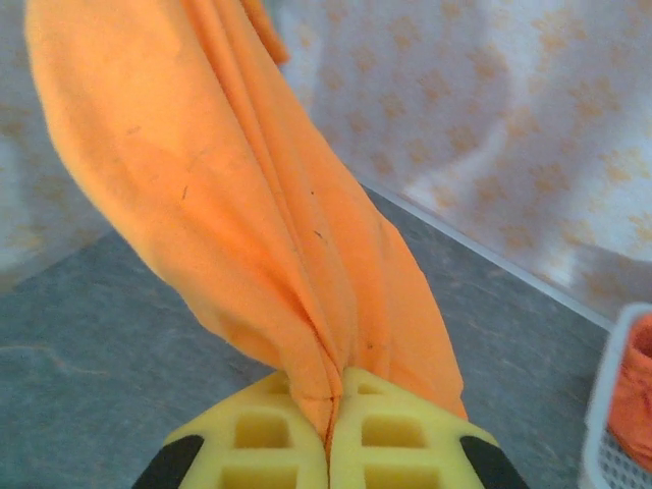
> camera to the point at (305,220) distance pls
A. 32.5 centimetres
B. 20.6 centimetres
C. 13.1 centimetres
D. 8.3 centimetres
D
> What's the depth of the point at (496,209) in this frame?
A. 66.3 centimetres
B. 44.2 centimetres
A
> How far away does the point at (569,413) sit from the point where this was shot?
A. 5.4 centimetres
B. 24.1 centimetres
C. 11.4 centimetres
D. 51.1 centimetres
D
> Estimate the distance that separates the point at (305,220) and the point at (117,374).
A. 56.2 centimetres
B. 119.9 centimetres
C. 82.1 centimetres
A
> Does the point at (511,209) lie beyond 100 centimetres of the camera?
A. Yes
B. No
B
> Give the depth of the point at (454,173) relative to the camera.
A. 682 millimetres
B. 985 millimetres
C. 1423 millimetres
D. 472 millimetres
A
